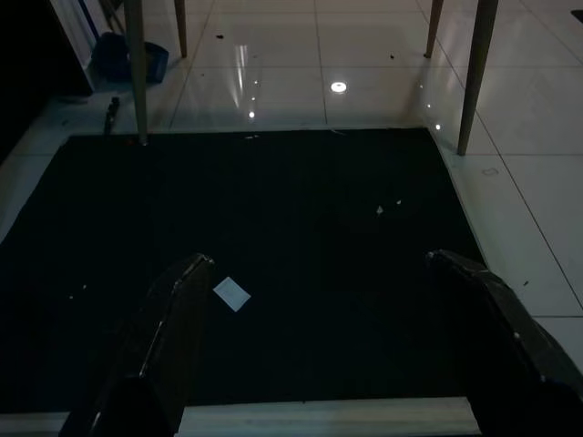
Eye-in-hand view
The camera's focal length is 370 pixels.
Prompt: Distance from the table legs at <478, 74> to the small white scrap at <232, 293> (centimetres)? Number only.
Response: 86.4

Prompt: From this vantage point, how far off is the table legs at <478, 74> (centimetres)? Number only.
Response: 100.9

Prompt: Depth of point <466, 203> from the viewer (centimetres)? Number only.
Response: 105.4

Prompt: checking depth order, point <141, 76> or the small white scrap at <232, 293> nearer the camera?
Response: small white scrap at <232, 293>

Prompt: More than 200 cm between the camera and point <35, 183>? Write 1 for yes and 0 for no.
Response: 0

